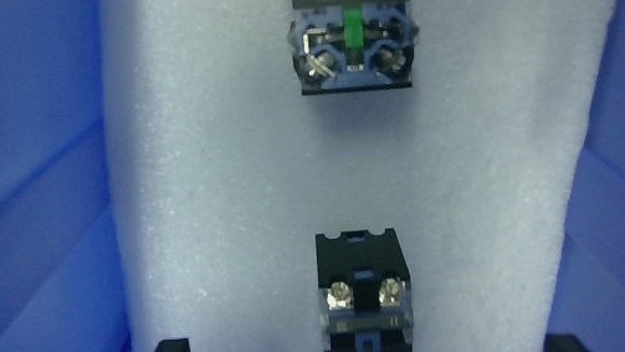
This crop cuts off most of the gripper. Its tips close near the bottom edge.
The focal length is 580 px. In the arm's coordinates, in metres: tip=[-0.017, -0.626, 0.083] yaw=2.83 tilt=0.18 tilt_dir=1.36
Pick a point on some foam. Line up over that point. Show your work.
Foam: at (232, 167)
Spot straight below the gripper: (358, 323)
Offset right in the image ~ -0.041 m
Offset up in the image ~ 0.036 m
Image right, in the arm's axes = (cos(yaw), sin(yaw)) = (cos(2.83), sin(2.83)) = (-0.952, 0.307)
Image up, in the arm's axes = (-sin(yaw), cos(yaw)) = (-0.307, -0.952)
Move = offset right * image right + offset up * image up = -0.041 * (-0.952, 0.307) + 0.036 * (-0.307, -0.952) = (0.028, -0.047) m
New position = tip + move = (-0.017, -0.626) + (0.028, -0.047) = (0.011, -0.673) m
Distance to move = sqrt(0.028**2 + (-0.047)**2) = 0.055 m
Lined up before the move (within 0.02 m)? 0.055 >= 0.02, so no
